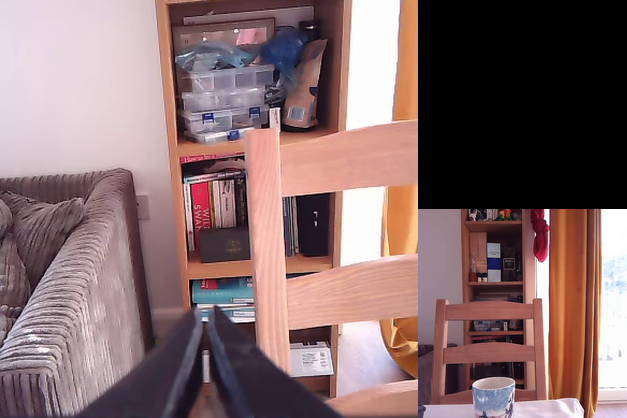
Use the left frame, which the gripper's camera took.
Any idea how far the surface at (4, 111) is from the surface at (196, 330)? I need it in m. approximately 1.44m
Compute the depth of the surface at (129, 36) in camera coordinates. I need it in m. approximately 1.33m
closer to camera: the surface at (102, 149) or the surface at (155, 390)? the surface at (155, 390)
